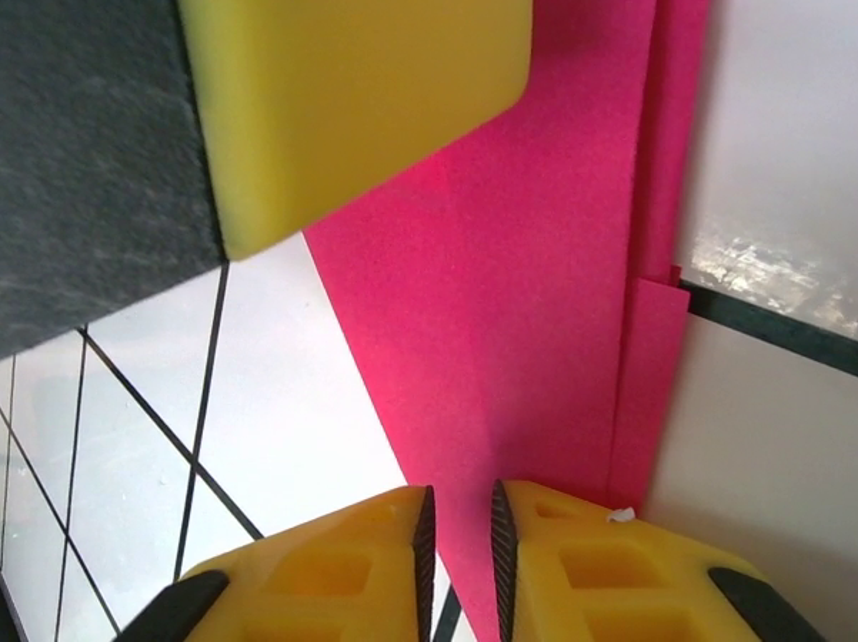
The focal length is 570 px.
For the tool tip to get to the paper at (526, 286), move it 1 centimeter right, 3 centimeters up and 1 centimeter forward.
